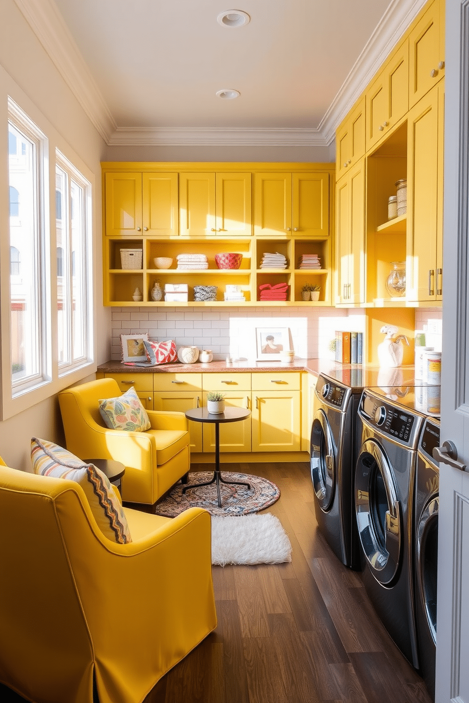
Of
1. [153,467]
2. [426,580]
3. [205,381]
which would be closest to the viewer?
[426,580]

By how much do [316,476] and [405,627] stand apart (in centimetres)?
135

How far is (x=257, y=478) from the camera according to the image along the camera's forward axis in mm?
4188

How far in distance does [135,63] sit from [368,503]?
317 centimetres

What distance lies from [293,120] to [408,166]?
84.2 inches

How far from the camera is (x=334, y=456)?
2.84m

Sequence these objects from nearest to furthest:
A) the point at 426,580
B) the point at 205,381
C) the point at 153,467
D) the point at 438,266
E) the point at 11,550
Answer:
the point at 11,550 → the point at 426,580 → the point at 438,266 → the point at 153,467 → the point at 205,381

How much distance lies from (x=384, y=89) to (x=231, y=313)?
98.4 inches

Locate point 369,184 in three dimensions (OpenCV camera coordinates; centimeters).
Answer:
(93, -115, 355)

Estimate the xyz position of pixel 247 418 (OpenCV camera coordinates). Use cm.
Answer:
(12, 59, 455)

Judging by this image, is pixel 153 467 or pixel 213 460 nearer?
pixel 153 467

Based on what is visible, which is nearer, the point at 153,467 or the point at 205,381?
the point at 153,467

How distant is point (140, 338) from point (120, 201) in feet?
4.17

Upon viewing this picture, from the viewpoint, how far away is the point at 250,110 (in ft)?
14.4

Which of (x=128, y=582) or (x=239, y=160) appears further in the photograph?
(x=239, y=160)

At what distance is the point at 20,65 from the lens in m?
2.65

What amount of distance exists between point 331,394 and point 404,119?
157cm

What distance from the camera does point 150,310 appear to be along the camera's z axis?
5082mm

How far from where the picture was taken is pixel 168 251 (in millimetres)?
5086

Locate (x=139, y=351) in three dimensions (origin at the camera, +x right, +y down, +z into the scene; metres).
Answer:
(-0.89, 0.00, 4.87)

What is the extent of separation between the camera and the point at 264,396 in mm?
4535

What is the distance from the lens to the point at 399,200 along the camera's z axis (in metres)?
3.19

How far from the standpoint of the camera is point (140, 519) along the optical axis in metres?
2.31
